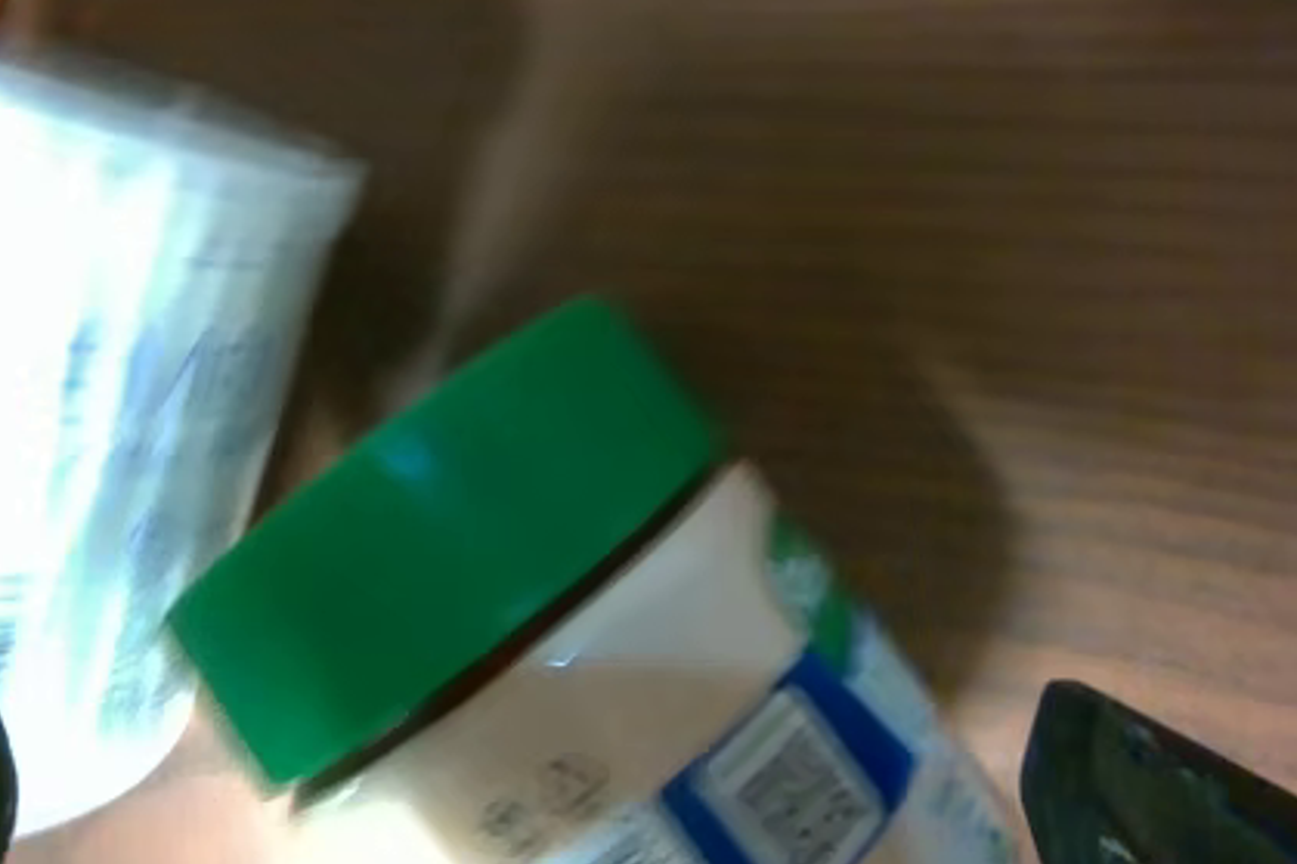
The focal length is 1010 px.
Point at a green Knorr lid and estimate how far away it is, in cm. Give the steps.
Location: (472, 509)
Endpoints: (362, 441), (512, 630)
Apparent size = √((512 − 362)² + (630 − 441)²) = 241 px
Actual size ≈ 2.2 cm
Depth = focal length × actual size ÷ apparent size = 1010 × 2.2 ÷ 241 = 9.2 cm
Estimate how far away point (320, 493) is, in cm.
9.2
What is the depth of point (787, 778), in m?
0.095
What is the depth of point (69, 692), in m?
0.116
